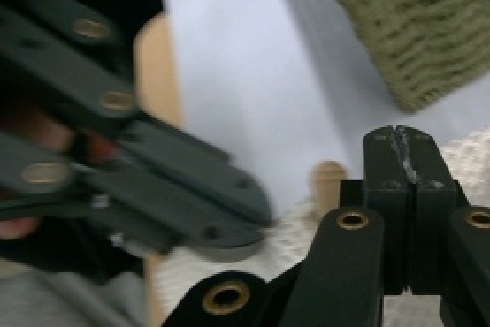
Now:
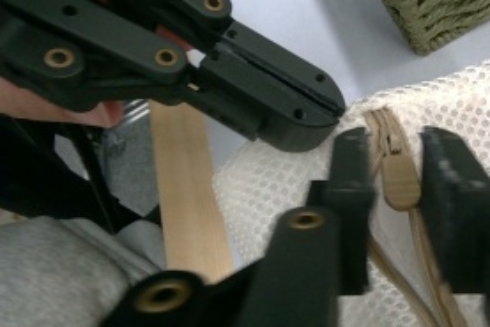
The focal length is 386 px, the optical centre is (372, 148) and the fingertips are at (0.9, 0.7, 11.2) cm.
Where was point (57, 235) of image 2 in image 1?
[36, 296]
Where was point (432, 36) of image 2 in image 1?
[418, 95]
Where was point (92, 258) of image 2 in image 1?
[70, 321]
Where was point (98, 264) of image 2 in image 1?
out of view
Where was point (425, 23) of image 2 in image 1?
[409, 84]
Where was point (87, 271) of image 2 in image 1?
out of view
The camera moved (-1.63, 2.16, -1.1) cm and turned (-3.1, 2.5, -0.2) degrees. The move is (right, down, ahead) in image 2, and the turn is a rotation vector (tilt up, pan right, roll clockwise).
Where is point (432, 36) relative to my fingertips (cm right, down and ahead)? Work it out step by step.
Match in image 1: (418, 95)
Lens distortion: small
Without the rotation = (418, 95) rotated by (3.1, -2.5, 0.2) degrees = (402, 74)
Parallax in y = 74 - 36 = 38 px
Pixels from centre = 74 - 148 = -74 px
Depth = (focal length * move down - pixels from centre * move ahead) / parallax = (386 * 2.16 - (-74) * (-1.1)) / 38 = (833.76 - 81.4) / 38 = 752.36 / 38 = 19.8 cm
Right of the camera = (x - centre x) * depth / focal length = (432 - 372) * 19.8 / 386 = 3.1 cm
Down from the camera = (y - centre y) * depth / focal length = (36 - 148) * 19.8 / 386 = -5.7 cm
From the fingertips = (right, down, depth) - fingertips = (3.1, -5.7, 19.8) - (0.9, 0.7, 11.2) = (2.2, -6.4, 8.6) cm
If I closed now, would that point be between the fingertips? no
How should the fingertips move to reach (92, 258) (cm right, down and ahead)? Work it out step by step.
Match in image 1: (70, 321)
Lens distortion: small
Without the rotation = (70, 321) rotated by (3.1, -2.5, 0.2) degrees = (49, 301)
Parallax in x = 49 - 92 = -43 px
Pixels from centre = 49 - 372 = -323 px
Depth = (focal length * move right - pixels from centre * move ahead) / parallax = (386 * (-1.63) - (-323) * (-1.1)) / (-43) = (-629.18 - 355.3) / (-43) = -984.48 / (-43) = 22.9 cm
Right of the camera ≈ -16.8 cm
Down from the camera ≈ 6.7 cm
From the fingertips = (right, down, depth) - fingertips = (-16.8, 6.7, 22.9) - (0.9, 0.7, 11.2) = (-17.7, 6.0, 11.7) cm
If I closed now, would that point be between the fingertips? no
